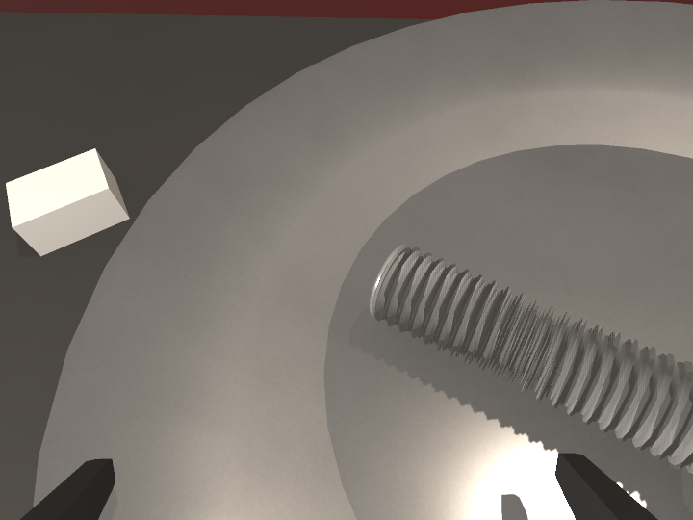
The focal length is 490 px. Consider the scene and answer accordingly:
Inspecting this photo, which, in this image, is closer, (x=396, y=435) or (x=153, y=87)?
(x=396, y=435)

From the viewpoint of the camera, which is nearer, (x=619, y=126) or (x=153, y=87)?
(x=619, y=126)

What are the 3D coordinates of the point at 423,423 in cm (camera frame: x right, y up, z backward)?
(1.8, -3.7, -11.1)

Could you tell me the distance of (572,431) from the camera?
0.107 m

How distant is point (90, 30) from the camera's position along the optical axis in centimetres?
24.6

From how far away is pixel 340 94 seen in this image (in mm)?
163

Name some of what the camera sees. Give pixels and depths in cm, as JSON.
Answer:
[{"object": "plate", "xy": [298, 233], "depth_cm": 14.1}, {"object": "bolt", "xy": [555, 354], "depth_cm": 9.5}, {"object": "block", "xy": [65, 202], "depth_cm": 15.0}]

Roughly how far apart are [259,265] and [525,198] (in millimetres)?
82

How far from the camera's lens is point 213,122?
19.1cm

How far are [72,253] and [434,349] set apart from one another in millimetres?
119

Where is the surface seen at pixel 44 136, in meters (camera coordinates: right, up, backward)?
(-0.122, 0.050, -0.196)

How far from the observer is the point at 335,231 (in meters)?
0.144

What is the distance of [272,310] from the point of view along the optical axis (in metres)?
0.127

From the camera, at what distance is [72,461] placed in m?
0.095

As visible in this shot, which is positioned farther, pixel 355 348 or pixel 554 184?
pixel 554 184

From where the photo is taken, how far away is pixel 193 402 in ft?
0.358

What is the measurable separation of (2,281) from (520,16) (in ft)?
0.646

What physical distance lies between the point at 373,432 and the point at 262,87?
150mm
